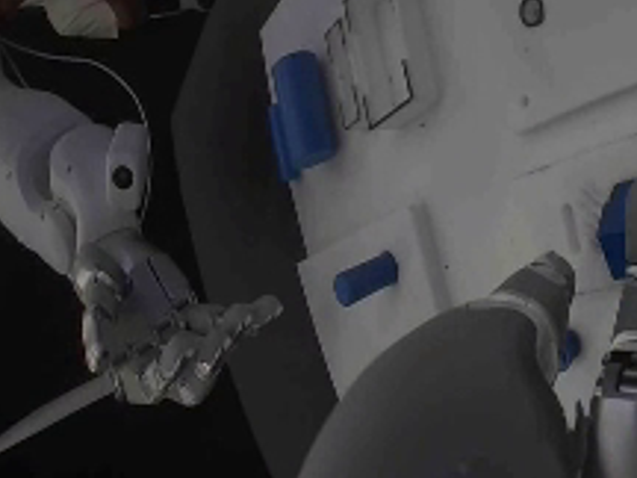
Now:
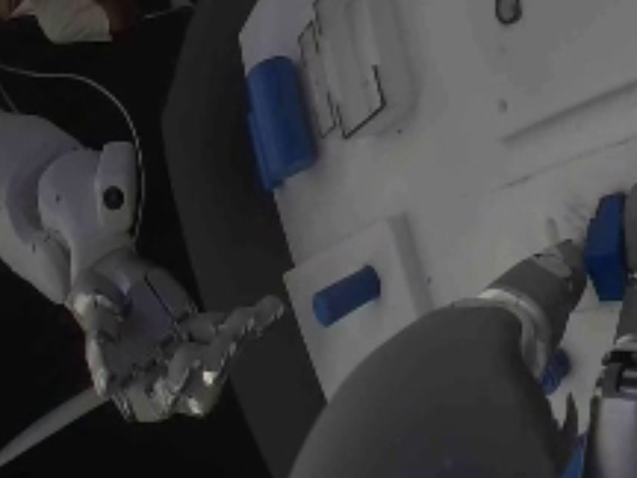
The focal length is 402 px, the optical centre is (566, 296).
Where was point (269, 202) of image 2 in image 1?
[284, 193]
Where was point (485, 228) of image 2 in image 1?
[503, 216]
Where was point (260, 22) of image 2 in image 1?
[285, 18]
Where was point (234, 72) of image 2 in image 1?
[254, 65]
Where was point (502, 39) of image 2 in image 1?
[526, 40]
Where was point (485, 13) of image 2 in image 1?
[509, 16]
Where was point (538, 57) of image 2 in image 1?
[559, 57]
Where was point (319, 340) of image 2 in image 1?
[334, 326]
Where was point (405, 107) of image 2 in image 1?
[430, 101]
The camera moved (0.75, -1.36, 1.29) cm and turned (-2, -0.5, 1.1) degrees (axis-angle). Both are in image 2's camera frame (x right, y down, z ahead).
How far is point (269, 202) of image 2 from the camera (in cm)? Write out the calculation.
In image 1: (284, 193)
Lens distortion: too large to triangulate
Depth ≈ 28.9 cm
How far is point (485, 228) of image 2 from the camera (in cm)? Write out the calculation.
In image 1: (503, 216)
Lens distortion: too large to triangulate
Depth ≈ 18.9 cm
